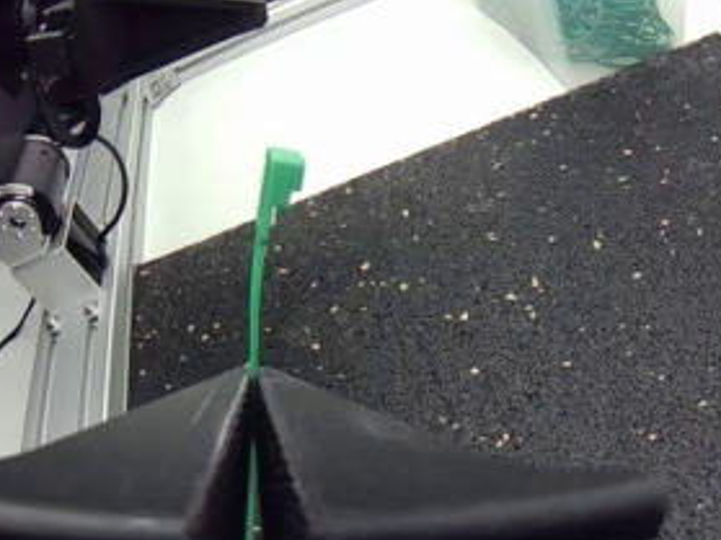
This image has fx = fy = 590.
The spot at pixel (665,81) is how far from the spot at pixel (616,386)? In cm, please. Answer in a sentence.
The Euclidean distance from the spot at pixel (616,386) to the spot at pixel (665,81) measures 28.5 centimetres.
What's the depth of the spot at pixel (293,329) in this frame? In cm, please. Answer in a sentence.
The range from the camera to the spot at pixel (293,329) is 39.8 centimetres.
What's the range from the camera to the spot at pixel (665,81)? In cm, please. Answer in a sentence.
The spot at pixel (665,81) lies at roughly 43.9 centimetres from the camera.
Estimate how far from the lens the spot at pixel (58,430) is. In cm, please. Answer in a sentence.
Measured from the camera, the spot at pixel (58,430) is 36.9 centimetres away.
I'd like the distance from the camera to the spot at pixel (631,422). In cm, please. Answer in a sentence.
The spot at pixel (631,422) sits 28.8 centimetres from the camera.
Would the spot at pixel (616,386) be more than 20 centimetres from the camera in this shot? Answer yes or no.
yes
